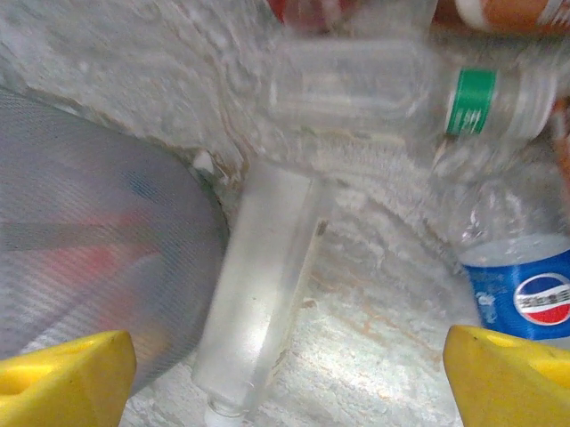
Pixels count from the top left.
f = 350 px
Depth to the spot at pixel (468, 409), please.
Maybe 0.08 meters.
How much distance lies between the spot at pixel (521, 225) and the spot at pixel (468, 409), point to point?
approx 0.13 meters
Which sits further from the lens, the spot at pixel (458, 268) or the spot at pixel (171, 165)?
The spot at pixel (171, 165) is further away.
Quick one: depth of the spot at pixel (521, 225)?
I'd say 0.18 meters.
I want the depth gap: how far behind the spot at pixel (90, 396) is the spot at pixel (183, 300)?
0.15 meters.
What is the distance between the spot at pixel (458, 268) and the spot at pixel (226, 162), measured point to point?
Just about 0.20 meters.
